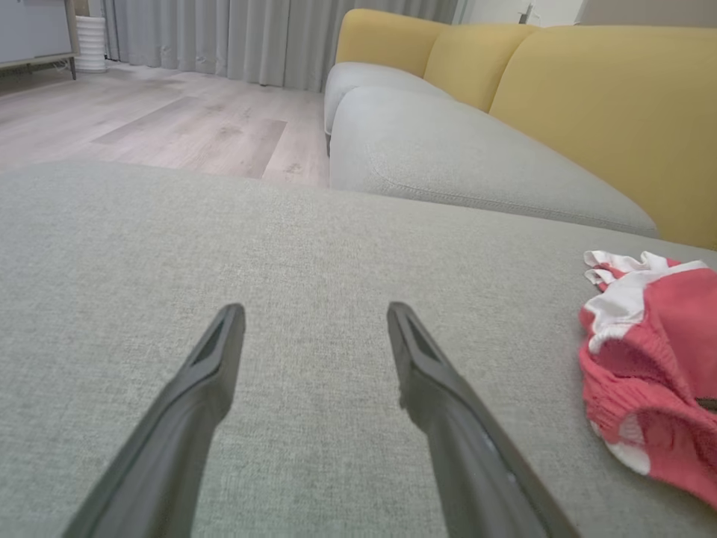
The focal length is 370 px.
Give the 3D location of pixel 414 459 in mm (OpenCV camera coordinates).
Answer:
(24, 82, 155)

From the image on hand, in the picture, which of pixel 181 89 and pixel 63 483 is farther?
pixel 181 89

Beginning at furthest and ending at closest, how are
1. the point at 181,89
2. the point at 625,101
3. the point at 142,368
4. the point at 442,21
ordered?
the point at 442,21 → the point at 181,89 → the point at 625,101 → the point at 142,368

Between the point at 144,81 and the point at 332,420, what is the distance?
3.267 metres

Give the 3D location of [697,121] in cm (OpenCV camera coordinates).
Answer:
(62.0, -27.1, 72.3)

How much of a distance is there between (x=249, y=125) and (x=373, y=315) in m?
2.081

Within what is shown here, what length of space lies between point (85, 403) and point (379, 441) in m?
0.128

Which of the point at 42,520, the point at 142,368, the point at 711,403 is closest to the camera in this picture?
the point at 42,520

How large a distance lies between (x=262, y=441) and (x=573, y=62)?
1342 millimetres

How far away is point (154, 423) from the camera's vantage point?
0.200ft

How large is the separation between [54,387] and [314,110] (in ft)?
9.424

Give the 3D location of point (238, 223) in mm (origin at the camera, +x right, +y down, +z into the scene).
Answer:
(-96, -36, 285)

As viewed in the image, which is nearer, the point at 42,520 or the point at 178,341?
the point at 42,520

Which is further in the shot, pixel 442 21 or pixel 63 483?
pixel 442 21

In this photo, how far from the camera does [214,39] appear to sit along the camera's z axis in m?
3.136

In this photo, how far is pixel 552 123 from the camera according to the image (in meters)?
1.154

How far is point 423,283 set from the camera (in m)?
0.261

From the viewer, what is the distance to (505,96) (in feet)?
4.833

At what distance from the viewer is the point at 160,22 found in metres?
3.015

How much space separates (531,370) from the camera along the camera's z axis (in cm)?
21.1

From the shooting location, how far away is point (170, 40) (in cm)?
309.4

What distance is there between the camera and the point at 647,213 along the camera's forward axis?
30.89 inches

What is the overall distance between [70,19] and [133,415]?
3.113 m
